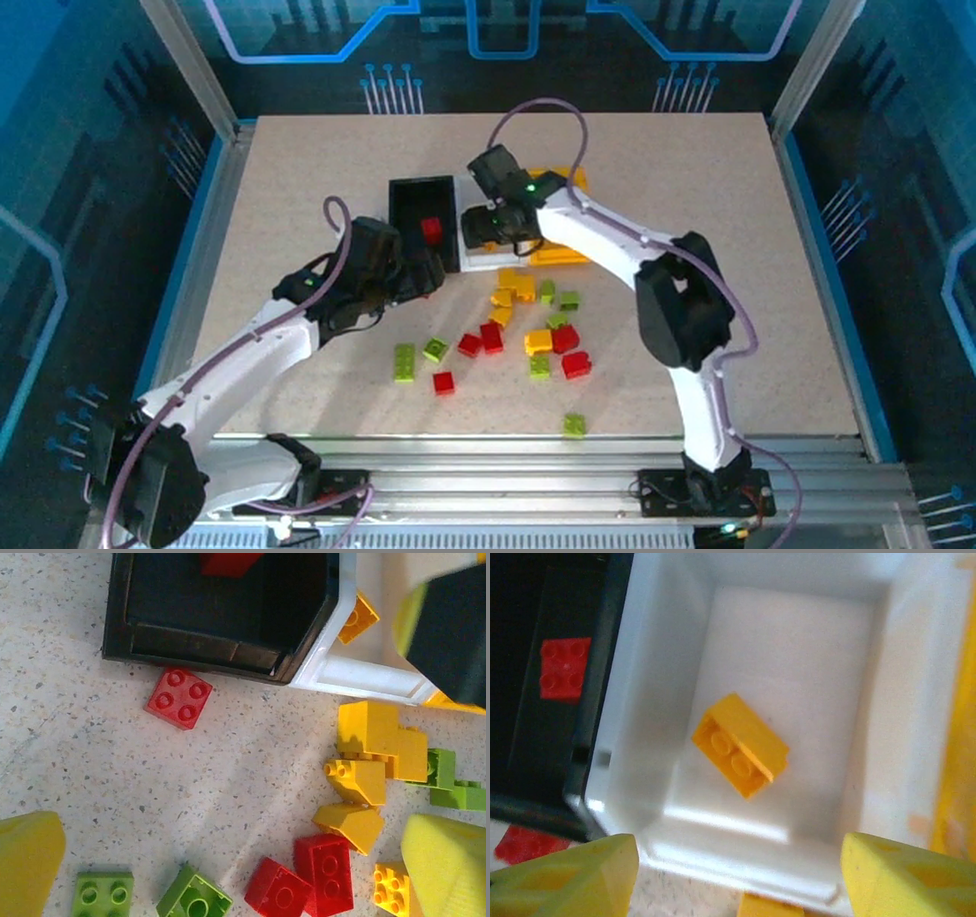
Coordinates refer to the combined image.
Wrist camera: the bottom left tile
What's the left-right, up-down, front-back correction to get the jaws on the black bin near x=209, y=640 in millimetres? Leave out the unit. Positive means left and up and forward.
14, 16, 126

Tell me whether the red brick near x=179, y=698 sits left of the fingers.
Yep.

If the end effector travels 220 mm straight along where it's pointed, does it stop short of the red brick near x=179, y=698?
Nope.

